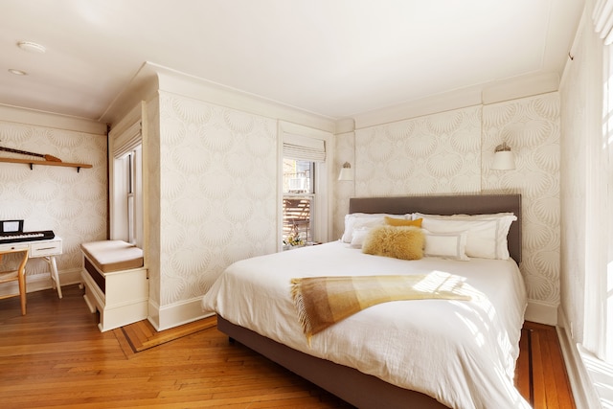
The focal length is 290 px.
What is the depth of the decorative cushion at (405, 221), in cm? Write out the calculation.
Endpoints: (384, 220), (422, 222)
Physical size: about 38.7 cm
Size in pixels = sqrt((422 - 384)^2 + (222 - 220)^2) = 38 px
Depth = focal length * physical size / size in pixels = 290 * 38.7 / 38 = 295.3 cm
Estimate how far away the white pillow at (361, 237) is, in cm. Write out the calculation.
Endpoints: (365, 226), (353, 247)
Physical size: about 26.9 cm
Size in pixels = sqrt((365 - 353)^2 + (247 - 226)^2) = 24 px
Depth = focal length * physical size / size in pixels = 290 * 26.9 / 24 = 325.0 cm
